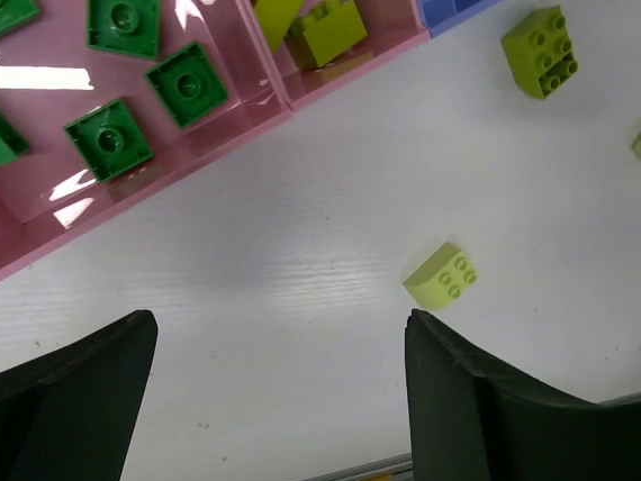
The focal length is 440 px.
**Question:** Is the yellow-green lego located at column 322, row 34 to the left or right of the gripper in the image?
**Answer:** right

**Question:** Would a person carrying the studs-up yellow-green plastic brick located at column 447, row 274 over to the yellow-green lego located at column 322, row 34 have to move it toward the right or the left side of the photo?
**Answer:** left

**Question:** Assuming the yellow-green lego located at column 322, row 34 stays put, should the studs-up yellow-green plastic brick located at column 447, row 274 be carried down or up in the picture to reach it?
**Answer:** up

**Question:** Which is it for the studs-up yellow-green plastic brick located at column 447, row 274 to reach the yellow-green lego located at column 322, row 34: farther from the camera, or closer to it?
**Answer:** closer

